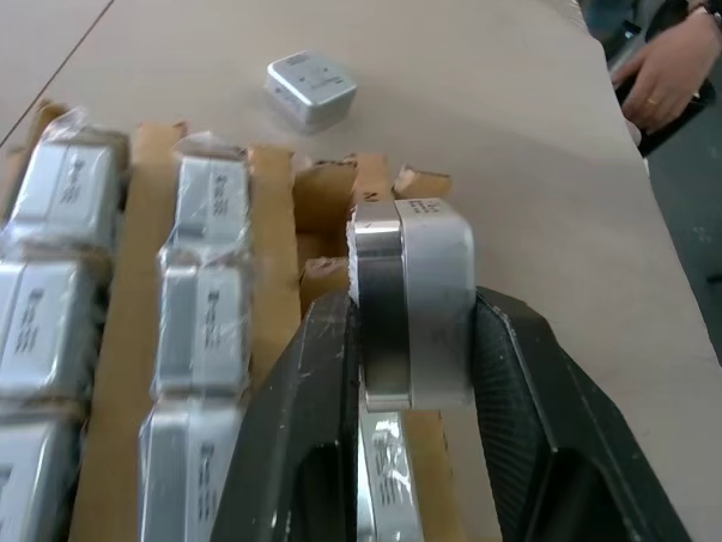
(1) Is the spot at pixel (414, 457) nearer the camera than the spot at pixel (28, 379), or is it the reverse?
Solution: The spot at pixel (28, 379).
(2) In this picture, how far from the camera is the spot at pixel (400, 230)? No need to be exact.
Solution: Roughly 89 mm.
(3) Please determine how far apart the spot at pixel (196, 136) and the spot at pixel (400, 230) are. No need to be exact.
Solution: Roughly 120 mm.
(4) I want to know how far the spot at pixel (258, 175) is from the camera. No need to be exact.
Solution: Roughly 191 mm.
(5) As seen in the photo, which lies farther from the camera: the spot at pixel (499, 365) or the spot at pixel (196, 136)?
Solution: The spot at pixel (196, 136).
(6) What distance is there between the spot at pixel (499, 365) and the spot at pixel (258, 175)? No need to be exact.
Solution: Roughly 143 mm.
